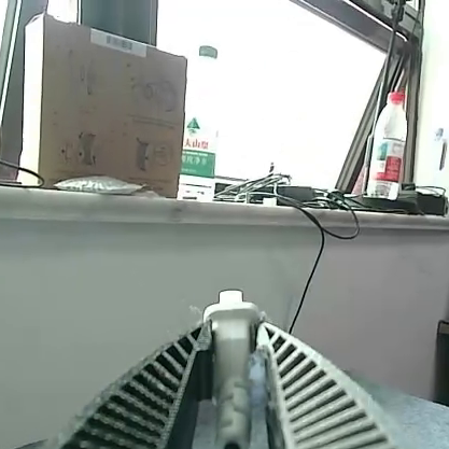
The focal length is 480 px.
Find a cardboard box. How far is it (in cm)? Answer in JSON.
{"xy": [103, 94], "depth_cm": 56.9}
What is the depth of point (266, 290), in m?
0.744
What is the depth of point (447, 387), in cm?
132.7
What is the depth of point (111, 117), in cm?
58.0
